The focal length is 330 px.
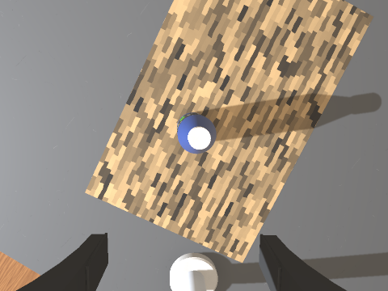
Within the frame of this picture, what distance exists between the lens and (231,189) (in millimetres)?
616

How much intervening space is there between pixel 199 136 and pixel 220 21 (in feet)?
0.803

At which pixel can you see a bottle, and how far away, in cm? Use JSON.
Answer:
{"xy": [195, 133], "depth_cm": 44.0}

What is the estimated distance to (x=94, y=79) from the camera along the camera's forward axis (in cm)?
57.4

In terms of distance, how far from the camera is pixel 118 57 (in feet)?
1.873

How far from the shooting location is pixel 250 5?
573 millimetres

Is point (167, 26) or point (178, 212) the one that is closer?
point (167, 26)

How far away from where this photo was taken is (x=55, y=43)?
22.09 inches

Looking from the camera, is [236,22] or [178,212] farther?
[178,212]

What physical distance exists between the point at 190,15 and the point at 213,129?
22.1 centimetres

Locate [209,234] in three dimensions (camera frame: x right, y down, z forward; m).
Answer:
(0.029, 0.168, 0.625)

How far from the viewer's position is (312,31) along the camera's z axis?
585 mm

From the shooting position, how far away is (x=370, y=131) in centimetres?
61.7

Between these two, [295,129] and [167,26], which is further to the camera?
[295,129]

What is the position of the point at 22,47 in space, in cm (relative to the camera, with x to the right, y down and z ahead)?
(-29.0, -16.7, 55.9)

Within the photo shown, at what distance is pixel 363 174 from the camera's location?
62.8cm

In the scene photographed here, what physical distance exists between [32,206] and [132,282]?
0.765ft

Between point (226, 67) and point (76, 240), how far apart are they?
0.417 meters
